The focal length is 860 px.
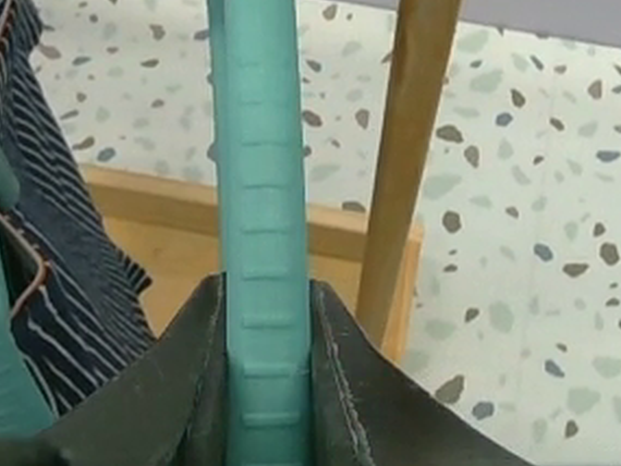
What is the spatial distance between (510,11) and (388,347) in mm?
349

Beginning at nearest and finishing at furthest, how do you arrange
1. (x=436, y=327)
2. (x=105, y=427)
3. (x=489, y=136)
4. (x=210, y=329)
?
(x=105, y=427) < (x=210, y=329) < (x=436, y=327) < (x=489, y=136)

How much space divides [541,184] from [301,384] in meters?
0.603

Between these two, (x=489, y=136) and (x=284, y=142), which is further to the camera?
(x=489, y=136)

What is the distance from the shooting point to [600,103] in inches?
28.49

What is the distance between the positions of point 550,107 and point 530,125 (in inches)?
1.02

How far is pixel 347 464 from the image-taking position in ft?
0.242

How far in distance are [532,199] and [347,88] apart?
0.179 metres

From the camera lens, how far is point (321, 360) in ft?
0.355

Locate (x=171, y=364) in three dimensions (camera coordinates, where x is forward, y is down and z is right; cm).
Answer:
(10.3, 1.6, -1.7)

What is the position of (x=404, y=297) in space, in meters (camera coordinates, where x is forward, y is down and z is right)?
(0.584, 0.043, 0.063)

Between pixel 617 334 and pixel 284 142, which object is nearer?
pixel 284 142

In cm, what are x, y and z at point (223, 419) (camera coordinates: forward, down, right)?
(10.5, 2.2, -1.1)

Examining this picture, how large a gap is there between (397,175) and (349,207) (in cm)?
37.1

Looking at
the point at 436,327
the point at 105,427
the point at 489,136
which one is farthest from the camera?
the point at 489,136

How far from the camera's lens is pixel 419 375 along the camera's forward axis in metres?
0.613

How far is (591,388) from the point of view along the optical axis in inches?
24.00

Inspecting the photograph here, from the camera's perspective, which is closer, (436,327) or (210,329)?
(210,329)

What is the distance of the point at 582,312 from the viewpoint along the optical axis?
25.05 inches

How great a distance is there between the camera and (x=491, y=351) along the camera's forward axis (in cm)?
62.2

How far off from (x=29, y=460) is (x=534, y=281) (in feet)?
2.085

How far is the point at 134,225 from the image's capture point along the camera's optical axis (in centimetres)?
65.7

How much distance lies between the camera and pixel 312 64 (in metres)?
0.740
